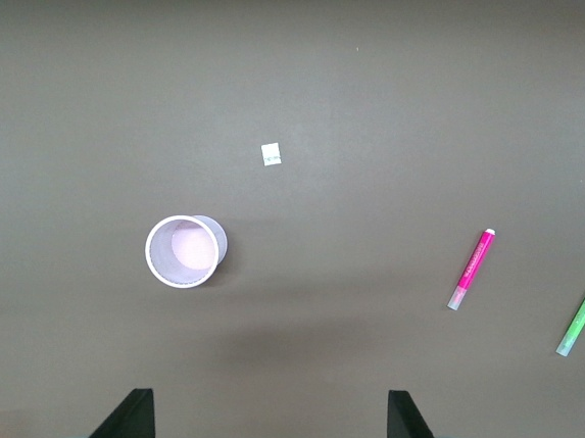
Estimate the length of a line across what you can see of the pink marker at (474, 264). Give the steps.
Real span ~ 13.1 cm
Opposite edges: (452, 309), (491, 230)
Span in the image = sqrt((491 - 452)**2 + (309 - 230)**2) = 88 px
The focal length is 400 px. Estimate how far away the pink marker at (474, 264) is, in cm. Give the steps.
Distance from the camera = focal length * real span / span in the image = 400 * 13.1 / 88 = 59.5 cm
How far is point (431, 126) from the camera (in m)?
0.57
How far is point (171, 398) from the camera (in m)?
0.61
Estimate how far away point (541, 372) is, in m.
0.62
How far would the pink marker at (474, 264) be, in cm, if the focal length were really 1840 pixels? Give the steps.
Distance from the camera = focal length * real span / span in the image = 1840 * 13.1 / 88 = 273.9 cm
